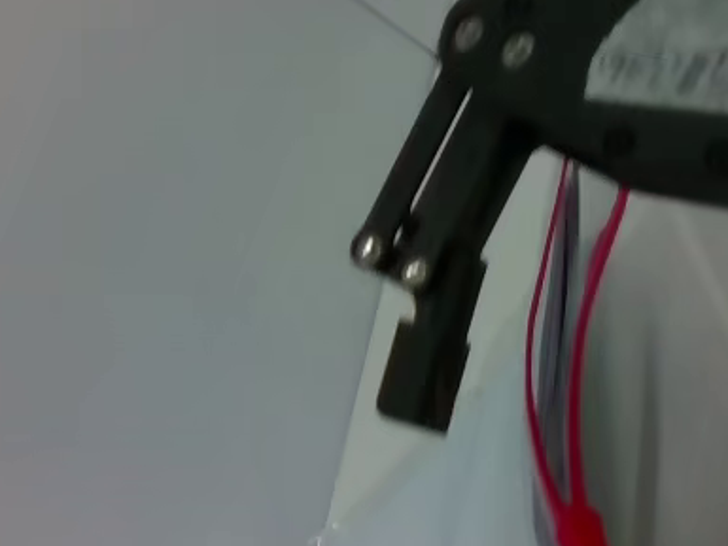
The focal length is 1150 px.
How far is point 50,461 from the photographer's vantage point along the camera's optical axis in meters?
0.415

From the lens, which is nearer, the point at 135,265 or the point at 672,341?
the point at 672,341

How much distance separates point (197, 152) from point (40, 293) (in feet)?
0.332

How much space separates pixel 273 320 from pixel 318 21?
160 millimetres

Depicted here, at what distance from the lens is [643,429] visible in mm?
321

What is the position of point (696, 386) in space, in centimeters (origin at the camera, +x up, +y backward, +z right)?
(-3.0, -30.8, 8.6)

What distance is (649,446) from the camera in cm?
31.6

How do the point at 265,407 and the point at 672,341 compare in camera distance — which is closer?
the point at 672,341

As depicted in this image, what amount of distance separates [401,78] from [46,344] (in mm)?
244

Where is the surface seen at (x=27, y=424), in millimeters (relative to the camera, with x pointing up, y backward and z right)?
(-55, -414, -122)

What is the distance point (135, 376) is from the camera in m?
0.446

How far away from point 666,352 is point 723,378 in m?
0.027

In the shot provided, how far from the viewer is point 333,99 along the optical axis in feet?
1.810

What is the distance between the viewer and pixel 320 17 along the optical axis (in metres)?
0.563

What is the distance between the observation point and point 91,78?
471 mm

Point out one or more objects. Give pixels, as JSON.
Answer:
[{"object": "zipper", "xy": [579, 539]}]

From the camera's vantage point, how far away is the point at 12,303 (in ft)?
1.386
